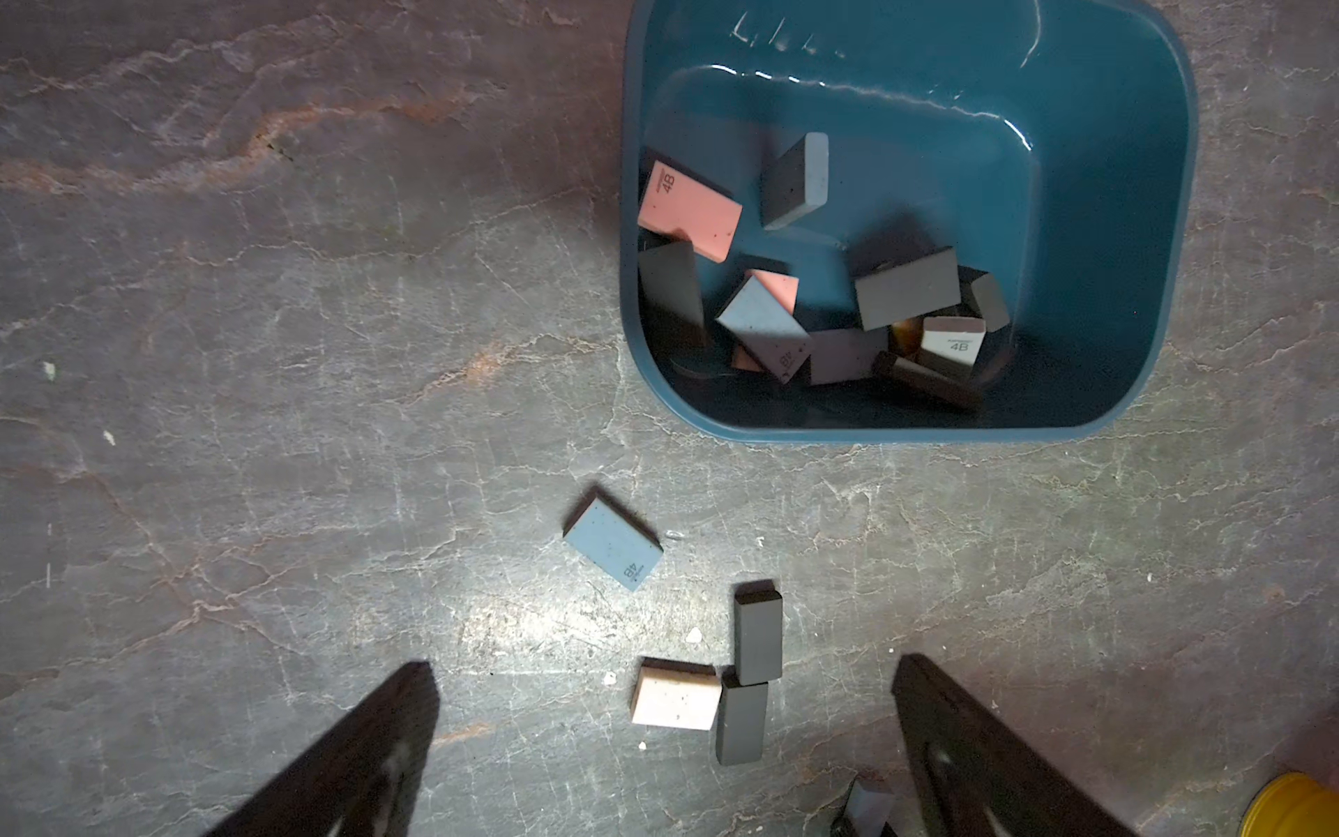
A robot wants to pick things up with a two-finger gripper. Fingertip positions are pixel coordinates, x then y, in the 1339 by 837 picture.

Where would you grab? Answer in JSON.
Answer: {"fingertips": [[582, 577], [644, 499]]}

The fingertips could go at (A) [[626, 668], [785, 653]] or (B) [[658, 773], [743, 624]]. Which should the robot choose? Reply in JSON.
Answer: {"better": "A", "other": "finger_hits_object"}

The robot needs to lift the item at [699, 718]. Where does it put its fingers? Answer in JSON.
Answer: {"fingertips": [[624, 679], [780, 684]]}

